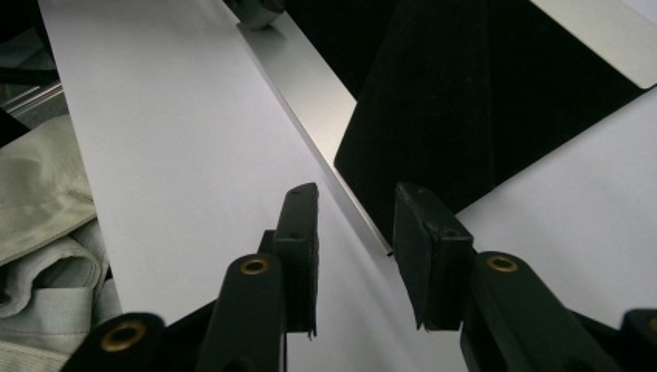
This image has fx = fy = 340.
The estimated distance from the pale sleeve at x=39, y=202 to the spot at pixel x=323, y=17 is 24.3 cm.
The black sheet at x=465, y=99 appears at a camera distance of 15.8 cm.
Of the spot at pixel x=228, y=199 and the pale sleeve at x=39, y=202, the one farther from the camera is the pale sleeve at x=39, y=202.
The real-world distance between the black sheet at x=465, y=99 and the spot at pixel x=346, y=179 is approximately 6.7 cm.
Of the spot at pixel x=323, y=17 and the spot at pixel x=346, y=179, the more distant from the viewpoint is the spot at pixel x=323, y=17.
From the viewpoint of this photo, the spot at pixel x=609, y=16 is 16.3 cm away.
